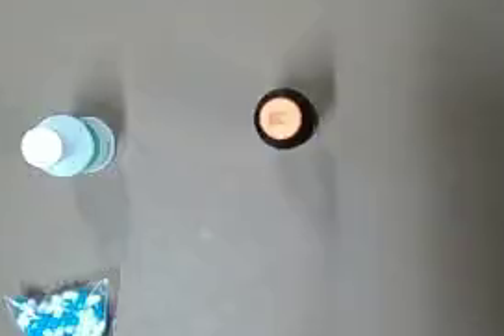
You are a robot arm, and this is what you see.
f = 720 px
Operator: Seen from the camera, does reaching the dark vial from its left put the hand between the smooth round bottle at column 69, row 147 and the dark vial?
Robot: Yes.
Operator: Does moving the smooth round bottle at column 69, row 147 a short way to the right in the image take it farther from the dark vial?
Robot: No.
